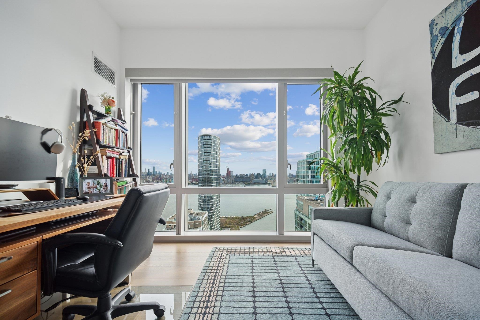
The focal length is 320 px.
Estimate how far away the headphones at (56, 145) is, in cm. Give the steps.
Edge pixels: (54, 127), (54, 153)
Real span ≈ 19.7 cm
Span in the image = 153 − 127 = 26 px
Distance from the camera = focal length × real span ÷ span in the image = 320 × 19.7 ÷ 26 = 242.5 cm
